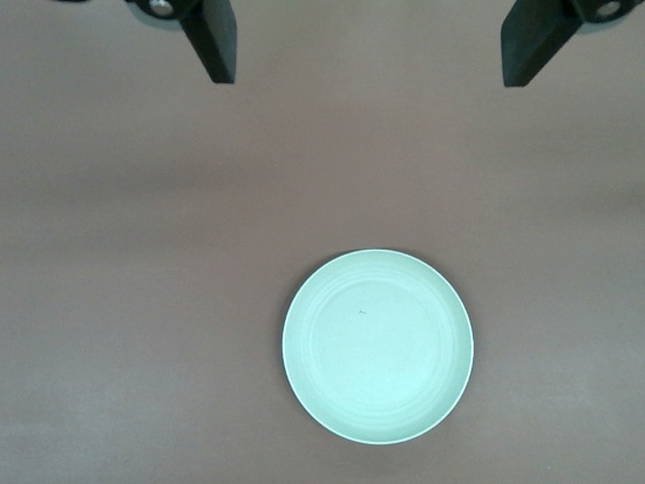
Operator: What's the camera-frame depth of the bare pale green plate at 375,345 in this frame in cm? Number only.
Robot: 55.6
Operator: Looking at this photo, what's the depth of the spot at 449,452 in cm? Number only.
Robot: 53.1
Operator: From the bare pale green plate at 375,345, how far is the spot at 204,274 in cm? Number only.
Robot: 23.4
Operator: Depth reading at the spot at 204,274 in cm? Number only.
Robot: 58.3
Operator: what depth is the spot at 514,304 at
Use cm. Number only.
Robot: 56.5
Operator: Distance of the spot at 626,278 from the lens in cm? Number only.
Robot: 56.7
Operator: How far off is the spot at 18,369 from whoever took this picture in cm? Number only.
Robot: 56.5
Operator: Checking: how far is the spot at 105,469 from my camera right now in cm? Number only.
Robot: 53.8
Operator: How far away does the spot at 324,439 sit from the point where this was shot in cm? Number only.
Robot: 53.8
